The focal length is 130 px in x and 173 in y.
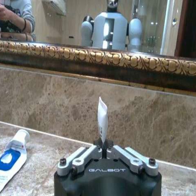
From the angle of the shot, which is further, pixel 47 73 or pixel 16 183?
pixel 47 73

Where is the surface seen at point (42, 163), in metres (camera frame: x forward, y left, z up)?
(0.257, 0.109, -0.097)

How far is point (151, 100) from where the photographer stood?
1.002 feet

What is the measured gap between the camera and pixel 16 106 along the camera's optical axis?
373 millimetres

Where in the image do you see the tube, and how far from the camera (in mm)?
(3, 167), 225 mm

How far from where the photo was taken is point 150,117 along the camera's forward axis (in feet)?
1.014

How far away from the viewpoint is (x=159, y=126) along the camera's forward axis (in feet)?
1.008

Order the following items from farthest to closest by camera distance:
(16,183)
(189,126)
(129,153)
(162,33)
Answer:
(162,33) > (189,126) > (16,183) > (129,153)

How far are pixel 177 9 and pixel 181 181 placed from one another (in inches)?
66.77

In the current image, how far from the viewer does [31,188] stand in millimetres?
204

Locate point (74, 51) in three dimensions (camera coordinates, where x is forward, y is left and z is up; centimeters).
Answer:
(31.6, 5.6, 8.3)

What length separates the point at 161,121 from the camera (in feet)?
1.002

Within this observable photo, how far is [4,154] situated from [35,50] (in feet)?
0.630

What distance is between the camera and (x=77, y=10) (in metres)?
2.686

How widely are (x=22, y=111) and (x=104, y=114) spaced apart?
28.9 cm

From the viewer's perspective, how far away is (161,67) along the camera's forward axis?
0.930 ft

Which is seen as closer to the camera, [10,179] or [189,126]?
[10,179]

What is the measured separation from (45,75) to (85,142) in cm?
16.8
